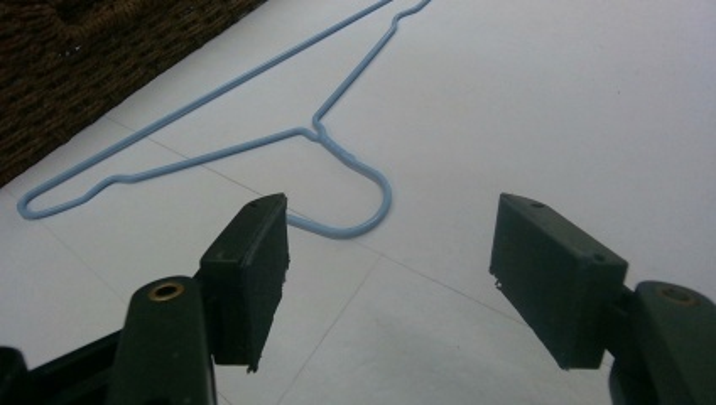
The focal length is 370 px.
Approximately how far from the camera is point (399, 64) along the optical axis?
28.5 centimetres

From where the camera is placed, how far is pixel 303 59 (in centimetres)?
31.7

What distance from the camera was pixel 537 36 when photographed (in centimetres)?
27.4

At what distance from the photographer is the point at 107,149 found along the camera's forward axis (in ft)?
0.947

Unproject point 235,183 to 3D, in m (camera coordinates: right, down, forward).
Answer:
(-0.079, -0.012, 0.239)

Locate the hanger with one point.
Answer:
[316,129]

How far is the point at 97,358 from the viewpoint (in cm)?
6.1

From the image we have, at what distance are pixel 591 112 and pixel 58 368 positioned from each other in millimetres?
259

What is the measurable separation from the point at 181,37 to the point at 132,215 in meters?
0.203

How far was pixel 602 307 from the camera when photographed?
6.8cm

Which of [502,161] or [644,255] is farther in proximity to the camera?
[502,161]

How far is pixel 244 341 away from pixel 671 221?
0.631 feet

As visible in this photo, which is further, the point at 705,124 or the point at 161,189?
the point at 161,189

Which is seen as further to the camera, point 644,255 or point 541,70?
point 541,70

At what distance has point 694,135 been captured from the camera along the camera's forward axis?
0.632 feet

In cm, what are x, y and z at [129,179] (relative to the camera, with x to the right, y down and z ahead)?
(-16.1, -1.6, 25.8)

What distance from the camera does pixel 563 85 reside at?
236 millimetres

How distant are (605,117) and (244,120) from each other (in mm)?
241
